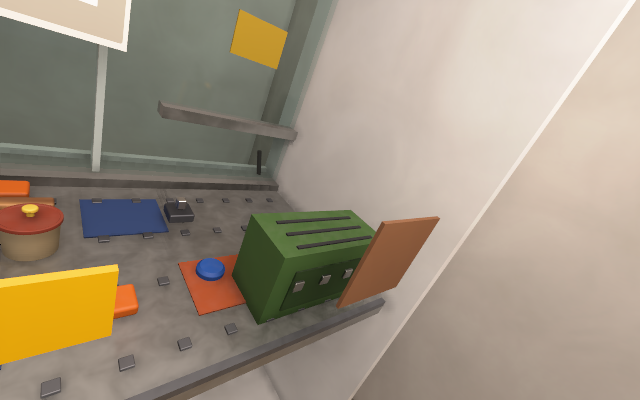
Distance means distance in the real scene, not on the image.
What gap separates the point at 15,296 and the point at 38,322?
33mm

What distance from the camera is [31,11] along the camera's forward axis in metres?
0.60

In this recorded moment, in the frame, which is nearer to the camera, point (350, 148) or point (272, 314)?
point (272, 314)

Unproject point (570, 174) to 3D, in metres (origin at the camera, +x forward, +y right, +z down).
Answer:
(0.965, 0.836, -0.085)

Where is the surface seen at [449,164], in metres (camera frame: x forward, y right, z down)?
(0.822, 0.368, -0.101)

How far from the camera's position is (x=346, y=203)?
3.642 ft

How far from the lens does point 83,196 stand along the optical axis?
2.865 ft

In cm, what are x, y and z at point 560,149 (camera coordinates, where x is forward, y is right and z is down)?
(98.4, 81.8, -17.2)

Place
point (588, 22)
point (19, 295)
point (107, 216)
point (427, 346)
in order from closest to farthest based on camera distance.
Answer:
point (19, 295) → point (588, 22) → point (107, 216) → point (427, 346)

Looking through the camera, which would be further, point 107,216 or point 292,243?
point 107,216

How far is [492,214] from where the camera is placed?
1.14 m

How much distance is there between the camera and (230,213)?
3.571ft

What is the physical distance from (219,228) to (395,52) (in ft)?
2.71

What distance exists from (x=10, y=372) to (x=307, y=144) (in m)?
1.06

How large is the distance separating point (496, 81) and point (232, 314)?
883 mm

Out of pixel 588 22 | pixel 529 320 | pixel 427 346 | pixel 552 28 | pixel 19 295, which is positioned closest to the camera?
pixel 19 295

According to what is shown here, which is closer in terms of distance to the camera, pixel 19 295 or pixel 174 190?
pixel 19 295

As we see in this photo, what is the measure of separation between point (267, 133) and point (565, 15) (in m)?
0.98

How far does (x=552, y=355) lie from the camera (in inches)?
39.44

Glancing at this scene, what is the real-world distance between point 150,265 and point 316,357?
0.82 meters

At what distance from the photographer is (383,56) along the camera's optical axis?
0.98m

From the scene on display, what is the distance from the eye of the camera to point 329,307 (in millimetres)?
855

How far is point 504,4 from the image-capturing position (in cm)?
72.1
